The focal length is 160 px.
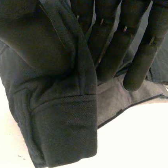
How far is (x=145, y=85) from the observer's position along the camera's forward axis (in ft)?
0.725

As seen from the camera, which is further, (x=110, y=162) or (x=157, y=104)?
(x=157, y=104)

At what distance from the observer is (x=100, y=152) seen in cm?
16.1

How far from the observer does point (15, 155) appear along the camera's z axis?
0.460 feet

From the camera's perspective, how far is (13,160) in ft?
0.453

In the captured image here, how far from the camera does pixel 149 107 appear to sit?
21.2 cm

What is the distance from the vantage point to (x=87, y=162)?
15.2 cm

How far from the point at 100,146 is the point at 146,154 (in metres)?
0.061

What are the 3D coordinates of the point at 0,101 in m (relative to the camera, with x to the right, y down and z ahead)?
(-0.083, 0.017, 0.155)

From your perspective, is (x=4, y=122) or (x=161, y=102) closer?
(x=4, y=122)

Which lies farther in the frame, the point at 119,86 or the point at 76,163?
the point at 119,86

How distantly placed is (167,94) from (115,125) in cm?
10.0

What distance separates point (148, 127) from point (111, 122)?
0.180 ft

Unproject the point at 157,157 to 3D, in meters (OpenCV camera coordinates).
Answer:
(0.089, 0.090, 0.185)

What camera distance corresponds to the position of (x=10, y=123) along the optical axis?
0.489 feet

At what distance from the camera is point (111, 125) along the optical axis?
0.179 m

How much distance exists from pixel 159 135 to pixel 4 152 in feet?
0.595

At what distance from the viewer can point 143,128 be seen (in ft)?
0.637

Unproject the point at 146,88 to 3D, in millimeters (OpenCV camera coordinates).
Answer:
(86, 7, 215)

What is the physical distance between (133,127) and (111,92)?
0.168ft

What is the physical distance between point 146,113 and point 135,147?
0.050 m
